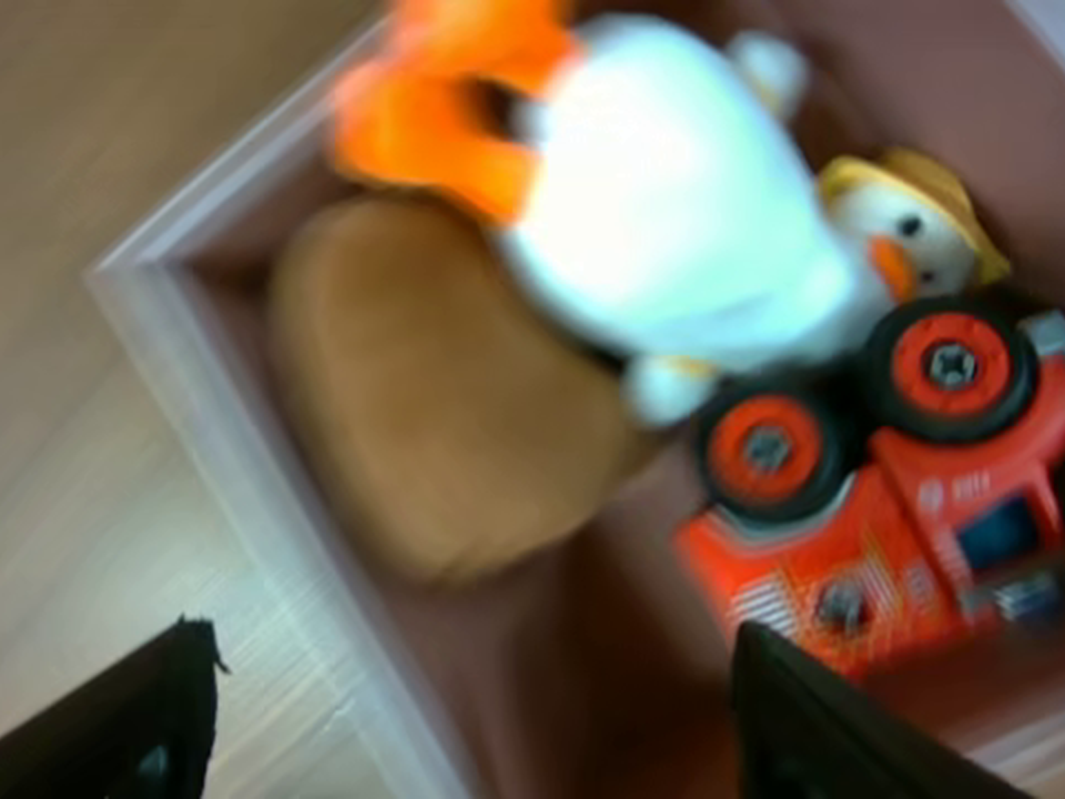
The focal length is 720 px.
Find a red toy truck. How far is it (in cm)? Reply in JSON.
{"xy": [879, 540], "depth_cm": 16.1}
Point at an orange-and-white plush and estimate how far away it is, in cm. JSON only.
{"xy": [646, 196], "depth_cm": 16.2}
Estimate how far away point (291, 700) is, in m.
0.263
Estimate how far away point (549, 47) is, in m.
0.162
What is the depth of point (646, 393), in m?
0.188
